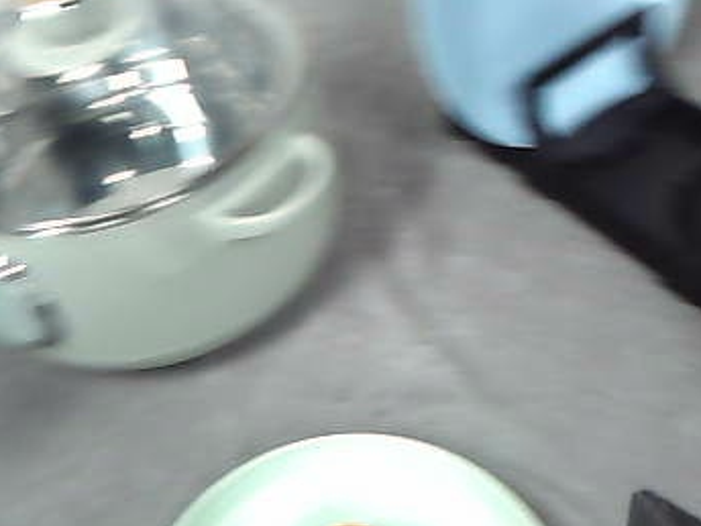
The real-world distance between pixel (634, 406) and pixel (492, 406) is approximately 73 mm.
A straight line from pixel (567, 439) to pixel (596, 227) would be 147 mm long.
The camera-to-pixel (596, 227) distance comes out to 569 mm.
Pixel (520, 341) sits 524 mm from the camera.
